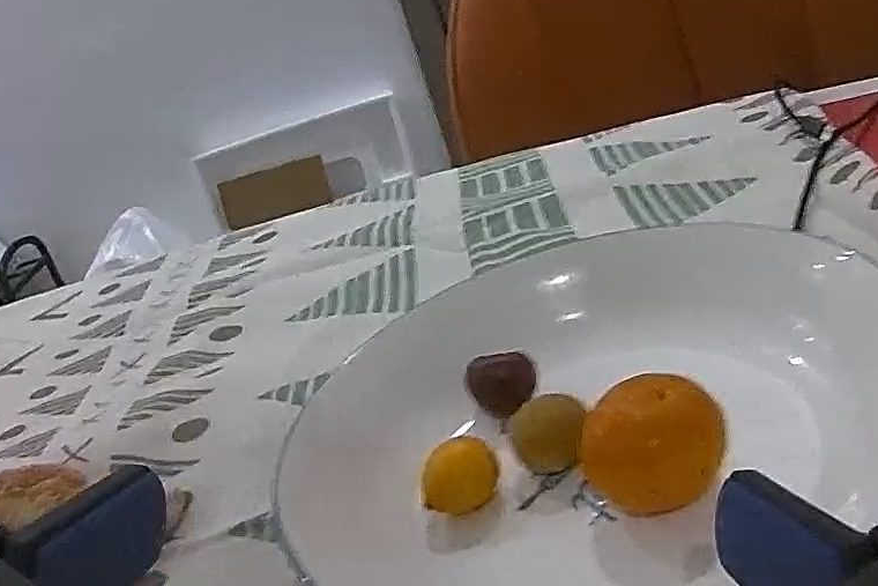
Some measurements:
Let's figure out how wide the large orange at [652, 445] is. In cm, please.
Answer: 4.1cm
How wide do my fingers need to spread to hold the small yellow fruit at [459, 482] in cm?
Answer: 2.3cm
How far is the small yellow fruit at [459, 482] from me, looking through this camera in cm?
Answer: 25.8cm
